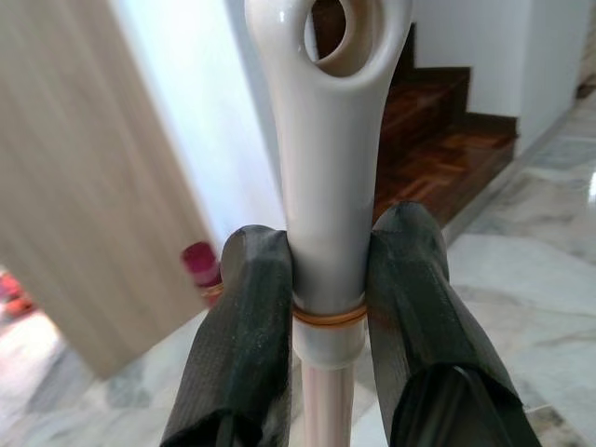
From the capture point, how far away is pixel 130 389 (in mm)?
1078

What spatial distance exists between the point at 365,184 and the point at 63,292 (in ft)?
3.553

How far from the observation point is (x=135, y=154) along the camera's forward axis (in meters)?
0.943

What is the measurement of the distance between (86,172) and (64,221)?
0.126 meters

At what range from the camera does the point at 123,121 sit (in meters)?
0.900

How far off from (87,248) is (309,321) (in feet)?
3.316

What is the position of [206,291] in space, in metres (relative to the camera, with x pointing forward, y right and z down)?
(0.991, -0.244, 0.181)

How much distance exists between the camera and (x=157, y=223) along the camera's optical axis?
1.052 m

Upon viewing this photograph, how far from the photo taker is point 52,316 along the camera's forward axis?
0.964 meters

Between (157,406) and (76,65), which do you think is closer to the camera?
(76,65)

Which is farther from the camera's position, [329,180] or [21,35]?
[21,35]

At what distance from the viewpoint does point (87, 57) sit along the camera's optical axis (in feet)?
2.714

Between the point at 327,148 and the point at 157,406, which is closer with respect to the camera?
the point at 327,148

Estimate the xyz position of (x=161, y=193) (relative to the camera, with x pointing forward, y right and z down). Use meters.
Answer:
(1.026, -0.373, -0.078)

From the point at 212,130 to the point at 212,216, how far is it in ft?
1.082

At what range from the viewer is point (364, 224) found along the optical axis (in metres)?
0.085

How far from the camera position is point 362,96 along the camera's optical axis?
6.6cm

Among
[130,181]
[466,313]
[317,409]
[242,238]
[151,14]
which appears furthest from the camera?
[130,181]

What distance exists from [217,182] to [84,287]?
0.460 meters

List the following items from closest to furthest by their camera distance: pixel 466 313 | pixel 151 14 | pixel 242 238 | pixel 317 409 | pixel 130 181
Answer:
pixel 466 313, pixel 242 238, pixel 317 409, pixel 151 14, pixel 130 181

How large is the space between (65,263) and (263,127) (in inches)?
25.06

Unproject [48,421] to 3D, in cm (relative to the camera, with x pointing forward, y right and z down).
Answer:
(105.6, -69.5, 55.2)

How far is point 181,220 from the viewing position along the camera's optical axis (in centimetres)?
109.8
